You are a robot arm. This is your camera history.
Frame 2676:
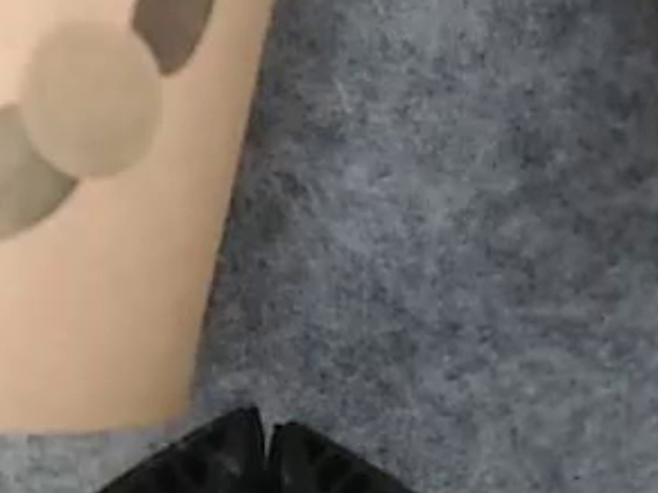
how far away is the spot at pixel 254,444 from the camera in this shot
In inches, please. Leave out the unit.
4.9
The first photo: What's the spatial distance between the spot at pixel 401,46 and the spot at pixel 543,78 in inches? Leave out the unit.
0.8
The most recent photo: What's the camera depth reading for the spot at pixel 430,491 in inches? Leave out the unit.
5.4
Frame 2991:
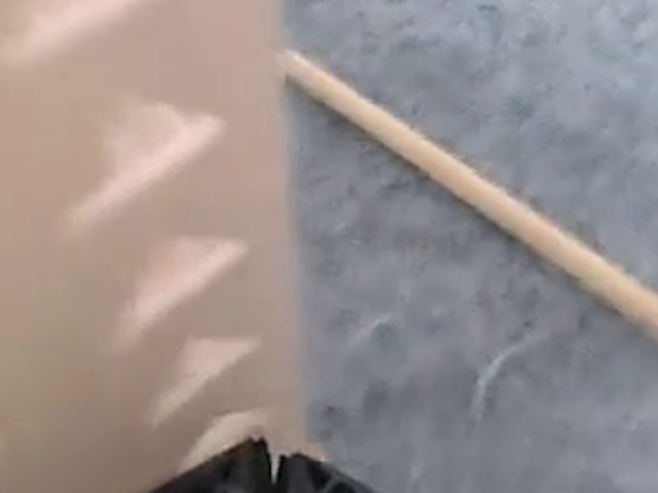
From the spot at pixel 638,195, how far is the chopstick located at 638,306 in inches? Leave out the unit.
1.1
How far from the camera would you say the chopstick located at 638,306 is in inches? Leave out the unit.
8.0
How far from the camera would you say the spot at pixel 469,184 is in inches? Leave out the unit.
8.7
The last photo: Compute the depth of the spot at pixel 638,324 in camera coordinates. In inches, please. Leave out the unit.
7.9
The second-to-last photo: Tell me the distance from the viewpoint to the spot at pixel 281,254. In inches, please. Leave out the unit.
5.5
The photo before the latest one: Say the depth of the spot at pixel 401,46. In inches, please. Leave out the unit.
5.7
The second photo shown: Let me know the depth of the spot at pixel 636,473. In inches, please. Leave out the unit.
7.3
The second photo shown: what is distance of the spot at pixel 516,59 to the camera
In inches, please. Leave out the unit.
9.5
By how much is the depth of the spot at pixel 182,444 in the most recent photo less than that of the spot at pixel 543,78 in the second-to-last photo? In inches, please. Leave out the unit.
0.9
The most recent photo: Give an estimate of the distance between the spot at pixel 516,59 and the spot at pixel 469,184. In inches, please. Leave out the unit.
1.5
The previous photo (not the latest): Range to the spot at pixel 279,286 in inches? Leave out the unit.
5.4
